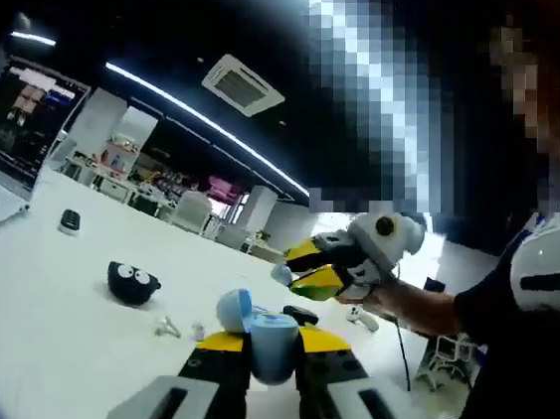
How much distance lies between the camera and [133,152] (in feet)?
9.960

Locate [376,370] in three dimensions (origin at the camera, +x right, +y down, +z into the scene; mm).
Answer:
(184, 289, 268)

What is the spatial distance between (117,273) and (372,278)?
0.297 m

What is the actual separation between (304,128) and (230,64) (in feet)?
4.996

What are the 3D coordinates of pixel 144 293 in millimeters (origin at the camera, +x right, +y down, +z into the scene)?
(-168, 101, 205)

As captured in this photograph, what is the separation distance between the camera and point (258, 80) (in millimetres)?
2085

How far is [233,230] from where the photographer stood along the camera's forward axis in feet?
10.696

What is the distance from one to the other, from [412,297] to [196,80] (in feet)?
11.355

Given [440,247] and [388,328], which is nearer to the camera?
[388,328]

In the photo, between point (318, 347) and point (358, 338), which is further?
point (358, 338)

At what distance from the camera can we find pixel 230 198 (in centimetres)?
345.4

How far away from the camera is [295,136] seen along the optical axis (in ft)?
11.044

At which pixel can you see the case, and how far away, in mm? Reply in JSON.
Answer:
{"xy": [265, 337], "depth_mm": 79}

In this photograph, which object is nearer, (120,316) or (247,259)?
(120,316)

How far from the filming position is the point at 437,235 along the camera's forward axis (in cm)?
391.0

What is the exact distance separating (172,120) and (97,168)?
2489mm

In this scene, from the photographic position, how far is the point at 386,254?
8.58 inches

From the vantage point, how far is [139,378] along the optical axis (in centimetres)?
9.3
